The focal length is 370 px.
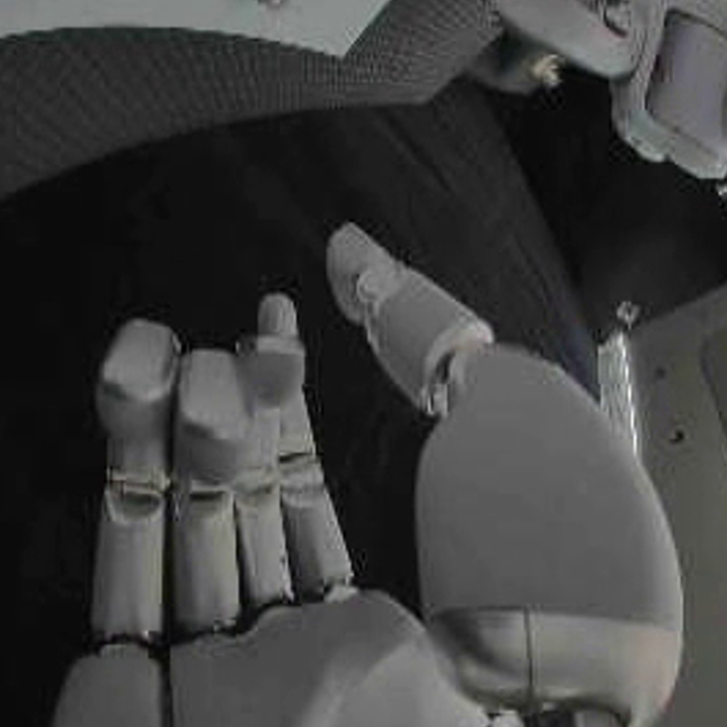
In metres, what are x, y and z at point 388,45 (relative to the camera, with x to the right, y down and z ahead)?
(0.031, -0.305, 0.382)

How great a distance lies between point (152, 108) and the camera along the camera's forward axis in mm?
205

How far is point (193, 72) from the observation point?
208 mm

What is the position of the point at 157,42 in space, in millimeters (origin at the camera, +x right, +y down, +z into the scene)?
(-117, -149, 163)

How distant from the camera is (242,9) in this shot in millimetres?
187

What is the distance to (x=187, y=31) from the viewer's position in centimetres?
17.3

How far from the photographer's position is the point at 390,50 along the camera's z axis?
402 millimetres

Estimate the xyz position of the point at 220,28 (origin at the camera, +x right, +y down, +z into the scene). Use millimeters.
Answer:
(-89, -172, 189)

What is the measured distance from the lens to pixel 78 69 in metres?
0.133

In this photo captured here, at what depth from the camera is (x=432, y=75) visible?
594mm

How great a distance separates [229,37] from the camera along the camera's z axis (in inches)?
8.00

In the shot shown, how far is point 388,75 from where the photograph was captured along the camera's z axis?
467mm
